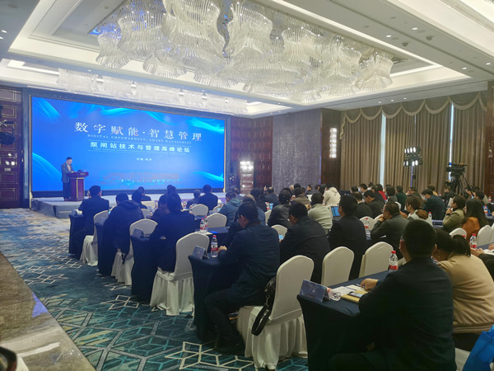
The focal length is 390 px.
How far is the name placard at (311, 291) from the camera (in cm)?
264.5
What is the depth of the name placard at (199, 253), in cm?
385.0
